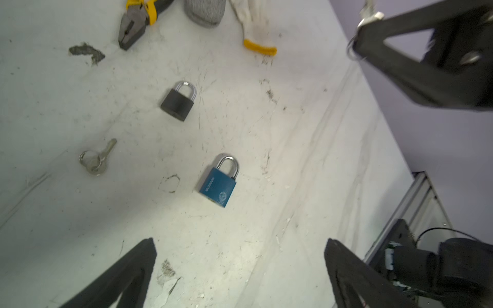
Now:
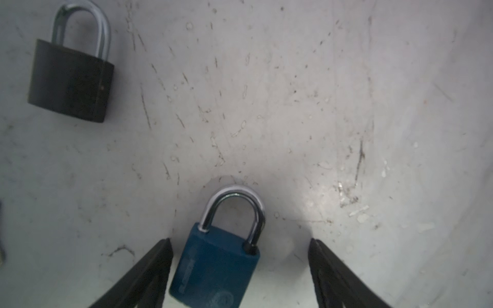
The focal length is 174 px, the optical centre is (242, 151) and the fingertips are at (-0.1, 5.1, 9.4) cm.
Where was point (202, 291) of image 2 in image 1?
[215, 191]
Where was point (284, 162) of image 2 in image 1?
[244, 153]
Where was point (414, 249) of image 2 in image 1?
[284, 194]
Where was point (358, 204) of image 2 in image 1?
[267, 174]
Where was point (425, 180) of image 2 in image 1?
[286, 170]
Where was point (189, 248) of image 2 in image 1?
[212, 173]
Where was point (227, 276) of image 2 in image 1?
[225, 186]
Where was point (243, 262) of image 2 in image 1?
[232, 181]
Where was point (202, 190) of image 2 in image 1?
[215, 157]
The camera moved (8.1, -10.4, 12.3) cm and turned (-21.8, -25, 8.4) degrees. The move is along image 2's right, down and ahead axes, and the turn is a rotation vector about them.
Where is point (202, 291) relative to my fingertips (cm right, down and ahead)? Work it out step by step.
Same point in image 1: (215, 191)
Lens distortion: small
Corrected for the turn = (215, 191) rotated by (21.8, 25, -8.4) degrees = (294, 121)
Shift in y = 121 − 291 = -170 px
Pixels from centre = 121 − 151 = -30 px
Depth = (focal length × move down − pixels from centre × move ahead) / shift = (174 × (-10.4) − (-30) × 12.3) / (-170) = (-1809.6 − (-369)) / (-170) = -1440.6 / (-170) = 8.5 cm
Right of the camera ≈ -1.9 cm
Down from the camera ≈ 6.4 cm
Offset = (right, down, depth) − fingertips = (-1.9, 6.4, 8.5) − (-0.1, 5.1, 9.4) = (-1.8, 1.3, -0.9) cm
Would the fingertips close on that exact spot? yes
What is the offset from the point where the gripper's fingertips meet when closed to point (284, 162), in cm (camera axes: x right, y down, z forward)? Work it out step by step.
Same point in image 1: (244, 153)
Lens distortion: small
Corrected for the turn = (244, 153) rotated by (21.8, 25, -8.4) degrees = (325, 72)
Shift in y = 72 − 162 = -90 px
Pixels from centre = 72 − 151 = -79 px
Depth = (focal length × move down − pixels from centre × move ahead) / shift = (174 × (-10.4) − (-79) × 12.3) / (-90) = (-1809.6 − (-971.7)) / (-90) = -837.9 / (-90) = 9.3 cm
Right of the camera = (x − centre x) × depth / focal length = (284 − 242) × 9.3 / 174 = 2.2 cm
Down from the camera = (y − centre y) × depth / focal length = (162 − 151) × 9.3 / 174 = 0.6 cm
Offset = (right, down, depth) − fingertips = (2.2, 0.6, 9.3) − (-0.1, 5.1, 9.4) = (2.3, -4.5, -0.1) cm
Would the fingertips close on that exact spot? no
